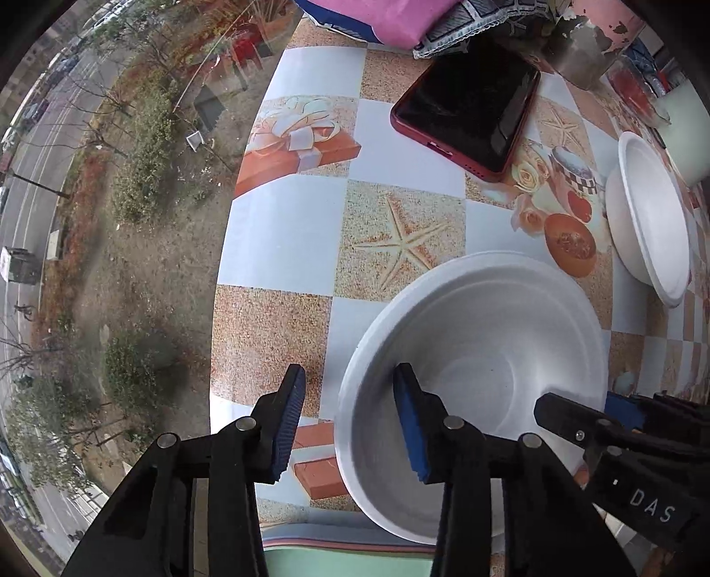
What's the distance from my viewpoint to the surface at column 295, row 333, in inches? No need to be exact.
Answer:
The surface at column 295, row 333 sits about 5 inches away.
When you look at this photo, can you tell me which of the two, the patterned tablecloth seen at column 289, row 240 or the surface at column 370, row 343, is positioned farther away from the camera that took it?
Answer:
Probably the patterned tablecloth seen at column 289, row 240.
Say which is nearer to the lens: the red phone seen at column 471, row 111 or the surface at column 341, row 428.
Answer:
The closer one is the surface at column 341, row 428.
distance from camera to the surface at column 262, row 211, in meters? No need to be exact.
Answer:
Maybe 0.14 meters.
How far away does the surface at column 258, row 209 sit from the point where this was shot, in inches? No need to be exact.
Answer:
Its depth is about 6 inches.
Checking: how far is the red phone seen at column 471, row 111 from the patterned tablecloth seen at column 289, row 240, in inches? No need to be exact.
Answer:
I'd say 6 inches.
